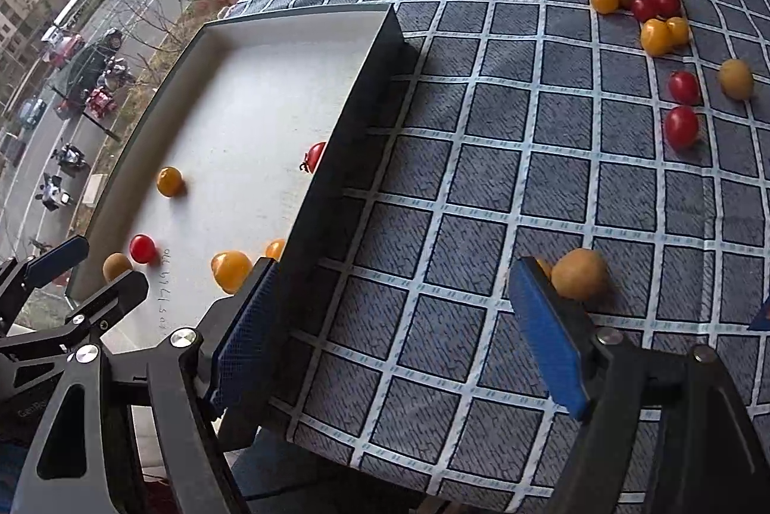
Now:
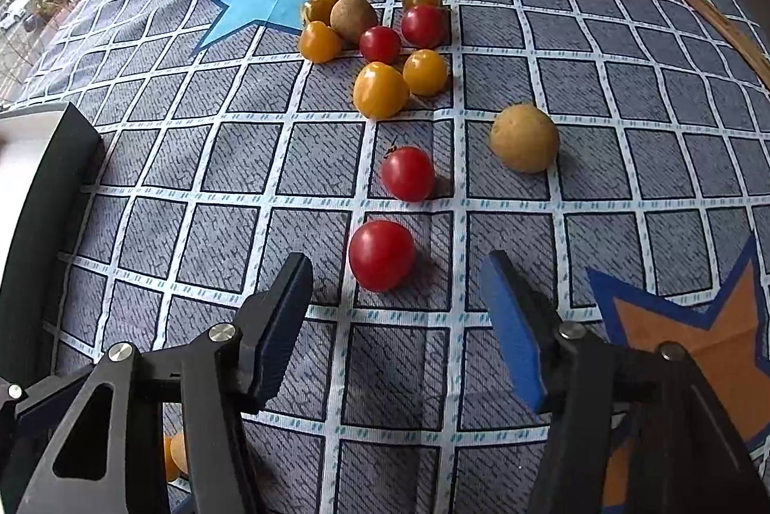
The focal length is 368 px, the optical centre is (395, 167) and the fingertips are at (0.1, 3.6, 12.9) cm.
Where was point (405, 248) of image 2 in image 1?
[694, 128]
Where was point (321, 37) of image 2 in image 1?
out of view
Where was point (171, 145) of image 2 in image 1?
[499, 51]
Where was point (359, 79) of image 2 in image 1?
[643, 28]
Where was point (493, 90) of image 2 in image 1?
[710, 51]
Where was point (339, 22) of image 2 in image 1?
out of view
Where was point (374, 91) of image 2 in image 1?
[655, 37]
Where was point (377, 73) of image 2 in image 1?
[655, 26]
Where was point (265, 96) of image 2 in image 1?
[572, 29]
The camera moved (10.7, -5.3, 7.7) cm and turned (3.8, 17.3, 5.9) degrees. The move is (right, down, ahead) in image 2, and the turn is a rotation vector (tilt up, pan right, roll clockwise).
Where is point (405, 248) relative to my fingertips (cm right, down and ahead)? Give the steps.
Same point in image 1: (694, 128)
Lens distortion: too large to triangulate
Depth by eye ≈ 11.7 cm
Right of the camera = (x − centre x) × depth / focal length = (405 − 395) × 11.7 / 368 = 0.3 cm
Down from the camera = (y − centre y) × depth / focal length = (248 − 167) × 11.7 / 368 = 2.6 cm
Offset = (right, down, depth) − fingertips = (0.3, 2.6, 11.7) − (0.1, 3.6, 12.9) = (0.2, -1.0, -1.2) cm
Between the fingers? maybe
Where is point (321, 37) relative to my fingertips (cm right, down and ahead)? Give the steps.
Same point in image 1: out of view, so can't triangulate
Depth by eye ≈ 17.4 cm
Right of the camera ≈ -3.7 cm
Down from the camera ≈ -6.6 cm
Offset = (right, down, depth) − fingertips = (-3.7, -6.6, 17.4) − (0.1, 3.6, 12.9) = (-3.8, -10.2, 4.5) cm
Between the fingers? no
